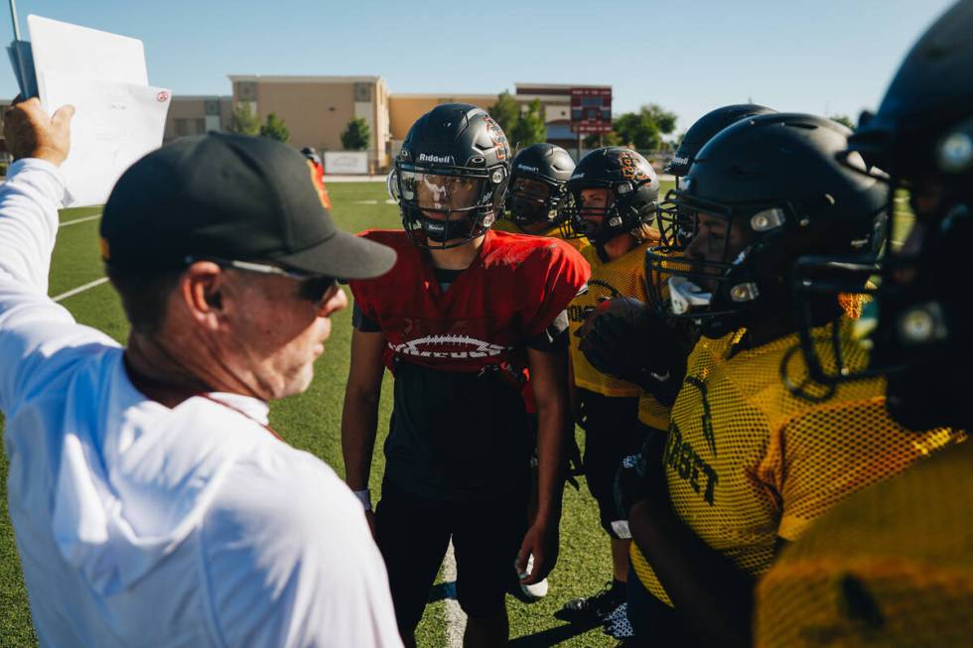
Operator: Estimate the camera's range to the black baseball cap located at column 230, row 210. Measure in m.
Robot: Depth: 0.671 m.
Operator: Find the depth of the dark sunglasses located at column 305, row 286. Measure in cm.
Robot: About 73.3 cm from the camera.
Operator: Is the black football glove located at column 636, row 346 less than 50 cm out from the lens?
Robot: No
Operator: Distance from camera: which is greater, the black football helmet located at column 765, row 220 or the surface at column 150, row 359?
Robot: The more distant is the black football helmet located at column 765, row 220.
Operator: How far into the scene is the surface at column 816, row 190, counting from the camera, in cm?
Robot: The camera is 94.1 cm from the surface at column 816, row 190.
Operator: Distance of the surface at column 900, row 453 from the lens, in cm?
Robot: The camera is 72.5 cm from the surface at column 900, row 453.
